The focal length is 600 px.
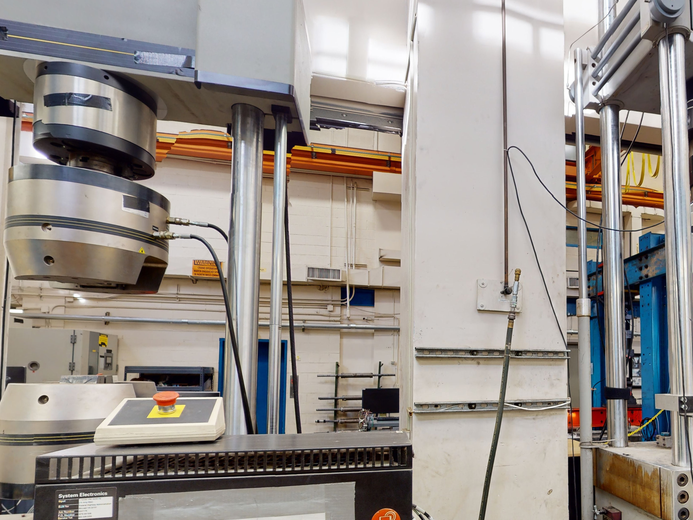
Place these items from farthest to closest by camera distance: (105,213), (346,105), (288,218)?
(288,218), (346,105), (105,213)

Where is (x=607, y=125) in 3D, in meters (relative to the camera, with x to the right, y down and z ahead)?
(0.95, -0.45, 2.01)

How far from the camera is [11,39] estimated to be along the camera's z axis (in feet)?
3.85

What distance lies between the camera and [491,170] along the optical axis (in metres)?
1.67

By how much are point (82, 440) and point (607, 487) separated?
57.9 inches

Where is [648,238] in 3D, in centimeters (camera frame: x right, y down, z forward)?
(121, -7, 214)

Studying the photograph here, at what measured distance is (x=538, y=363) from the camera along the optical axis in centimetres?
156

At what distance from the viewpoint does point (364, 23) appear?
283 cm

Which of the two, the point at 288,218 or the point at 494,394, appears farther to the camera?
the point at 288,218

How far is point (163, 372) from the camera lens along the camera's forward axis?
2.73 meters

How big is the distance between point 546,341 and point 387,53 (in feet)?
5.67

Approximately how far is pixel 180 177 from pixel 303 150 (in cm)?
56

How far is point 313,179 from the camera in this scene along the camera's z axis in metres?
3.12

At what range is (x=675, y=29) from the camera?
5.27ft

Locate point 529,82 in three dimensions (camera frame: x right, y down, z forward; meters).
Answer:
(0.58, -0.49, 1.74)

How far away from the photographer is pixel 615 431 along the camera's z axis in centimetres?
187

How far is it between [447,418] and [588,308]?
0.87 m

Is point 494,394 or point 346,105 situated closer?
point 494,394

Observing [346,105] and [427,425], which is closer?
[427,425]

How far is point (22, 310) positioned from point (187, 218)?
0.75 meters

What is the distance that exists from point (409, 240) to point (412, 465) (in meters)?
0.83

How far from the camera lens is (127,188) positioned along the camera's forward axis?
1135 mm

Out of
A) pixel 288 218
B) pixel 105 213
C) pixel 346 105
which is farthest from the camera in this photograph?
pixel 288 218
